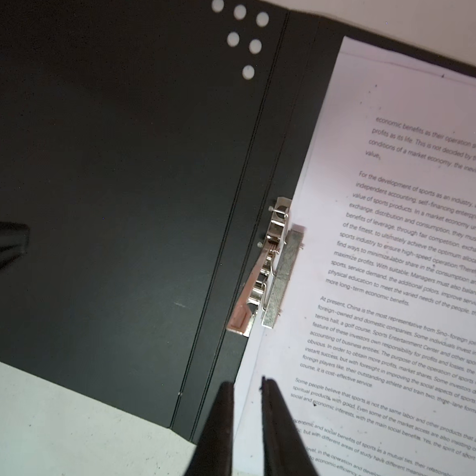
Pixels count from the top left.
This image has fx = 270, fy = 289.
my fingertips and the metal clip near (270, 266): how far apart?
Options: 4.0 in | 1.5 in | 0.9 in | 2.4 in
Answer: 4.0 in
